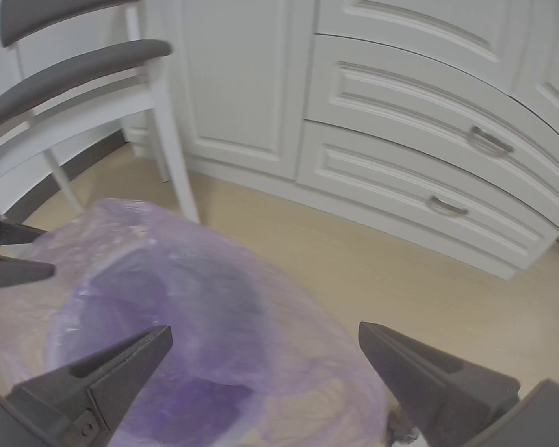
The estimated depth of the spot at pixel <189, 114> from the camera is 54 cm.
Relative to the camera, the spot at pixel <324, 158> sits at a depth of 49 cm.
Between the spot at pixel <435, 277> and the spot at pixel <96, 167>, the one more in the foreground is the spot at pixel <435, 277>.
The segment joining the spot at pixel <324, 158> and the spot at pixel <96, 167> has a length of 104 cm.
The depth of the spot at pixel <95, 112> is 18 cm.
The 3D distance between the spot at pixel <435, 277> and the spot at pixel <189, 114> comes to 85 cm.
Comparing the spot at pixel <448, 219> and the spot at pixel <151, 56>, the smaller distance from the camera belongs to the spot at pixel <151, 56>.
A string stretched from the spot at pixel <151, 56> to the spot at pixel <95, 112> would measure 10 cm.
